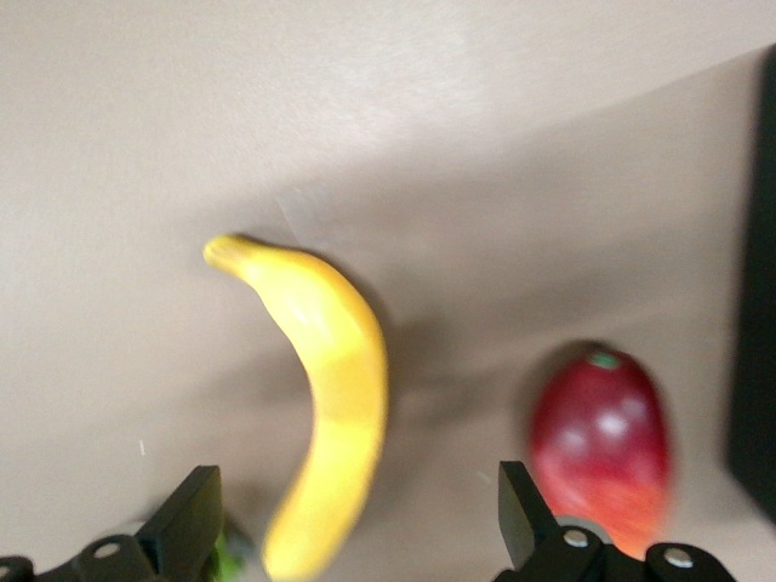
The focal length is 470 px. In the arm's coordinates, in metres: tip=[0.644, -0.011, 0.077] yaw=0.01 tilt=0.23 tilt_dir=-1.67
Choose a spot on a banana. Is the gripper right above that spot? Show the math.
Banana: at (326, 400)
Where the gripper would land: (371, 396)
Gap right in the picture ≈ -0.021 m
Gap up in the picture ≈ -0.002 m
Picture right, in the arm's axes = (cos(yaw), sin(yaw)) = (cos(0.01), sin(0.01)) = (1.000, 0.010)
Picture up, in the arm's axes = (-sin(yaw), cos(yaw)) = (-0.010, 1.000)
Move = gap right * picture right + gap up * picture up = -0.021 * (1.000, 0.010) + (-0.002) * (-0.010, 1.000) = (-0.021, -0.002) m
Target = tip + move = (0.644, -0.011) + (-0.021, -0.002) = (0.623, -0.013) m
Length of the move = sqrt((-0.021)^2 + (-0.002)^2) = 0.021 m
Lined up (within 0.02 m)? 0.021 >= 0.02, so no
